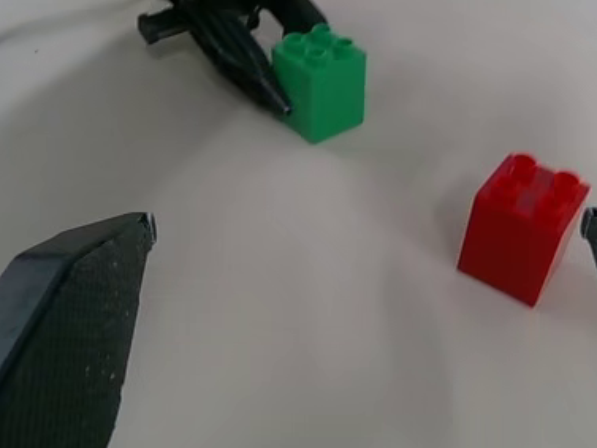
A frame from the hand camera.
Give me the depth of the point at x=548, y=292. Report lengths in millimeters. 217 mm from the camera.
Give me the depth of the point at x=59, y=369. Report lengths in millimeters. 70 mm from the camera.
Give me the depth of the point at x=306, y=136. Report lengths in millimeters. 284 mm from the camera.
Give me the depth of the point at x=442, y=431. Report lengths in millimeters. 182 mm from the camera.
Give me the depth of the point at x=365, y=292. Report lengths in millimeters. 220 mm from the camera.
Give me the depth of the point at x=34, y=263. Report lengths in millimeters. 77 mm from the camera.
